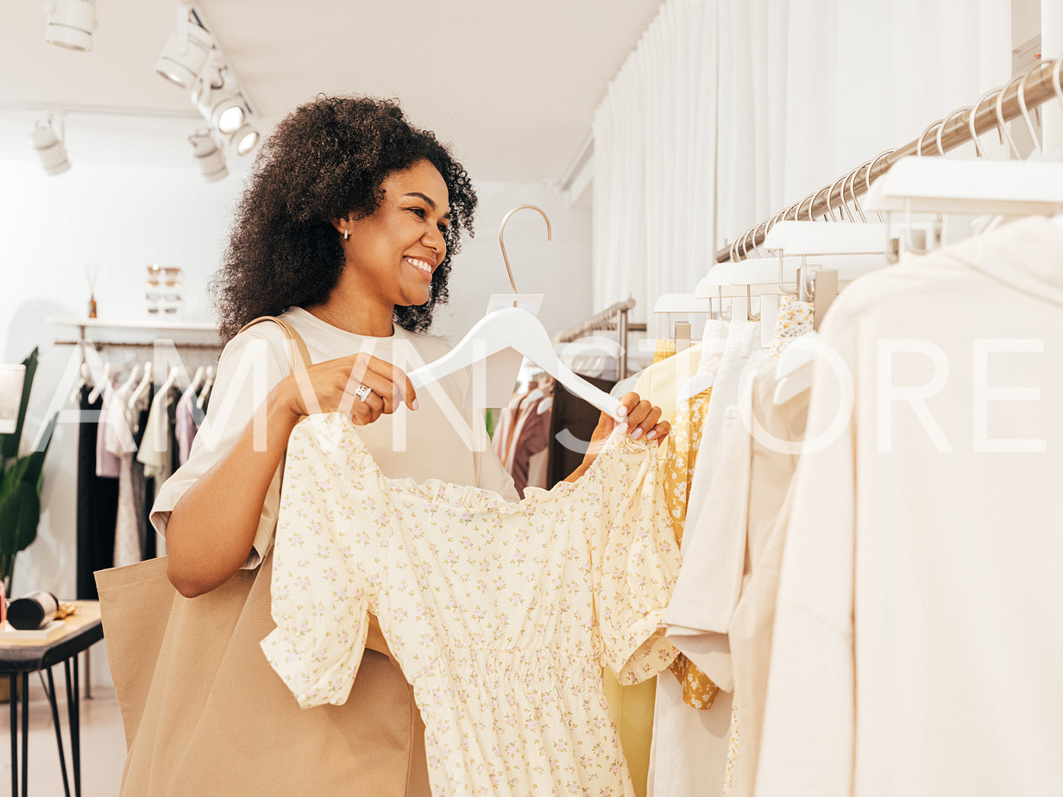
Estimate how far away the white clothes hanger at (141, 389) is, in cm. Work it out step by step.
Edge pixels: (152, 361), (129, 410)
Physical size ≈ 25.7 cm
Size in the image = √((152 − 129)² + (410 − 361)²) = 54 px
Focal length ≈ 850 px
Distance from the camera = focal length × physical size / size in the image = 850 × 25.7 / 54 = 404.5 cm
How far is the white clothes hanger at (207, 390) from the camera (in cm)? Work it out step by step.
Edge pixels: (213, 366), (200, 408)
Physical size ≈ 21.9 cm
Size in the image = √((213 − 200)² + (408 − 366)²) = 44 px
Distance from the camera = focal length × physical size / size in the image = 850 × 21.9 / 44 = 423.1 cm
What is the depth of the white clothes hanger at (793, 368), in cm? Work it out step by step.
Edge pixels: (816, 334), (774, 404)
Physical size ≈ 7.8 cm
Size in the image = √((816 − 774)² + (404 − 334)²) = 82 px
Distance from the camera = focal length × physical size / size in the image = 850 × 7.8 / 82 = 80.9 cm
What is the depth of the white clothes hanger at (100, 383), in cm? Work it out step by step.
Edge pixels: (111, 363), (91, 404)
Physical size ≈ 21.6 cm
Size in the image = √((111 − 91)² + (404 − 363)²) = 46 px
Distance from the camera = focal length × physical size / size in the image = 850 × 21.6 / 46 = 399.1 cm
